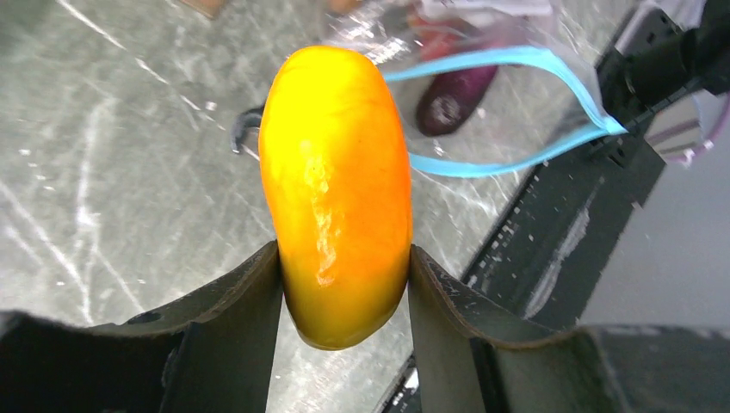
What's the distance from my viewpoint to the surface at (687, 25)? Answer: ~45.1 cm
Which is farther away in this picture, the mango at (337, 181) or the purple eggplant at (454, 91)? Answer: The purple eggplant
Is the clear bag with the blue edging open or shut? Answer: Open
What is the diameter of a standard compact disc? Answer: A standard compact disc is 12 centimetres across.
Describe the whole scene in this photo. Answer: Two dark gripper fingers hold a shiny yellow-orange object above a grey, marble-like surface with pale veins. Behind it lies a clear plastic bag with a bright blue edge and a dark purple item at its opening. Black equipment and a light grey area are visible on the right.
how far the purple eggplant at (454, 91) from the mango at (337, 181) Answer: ~21.7 cm
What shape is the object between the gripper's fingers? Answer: A rounded, elongated oval
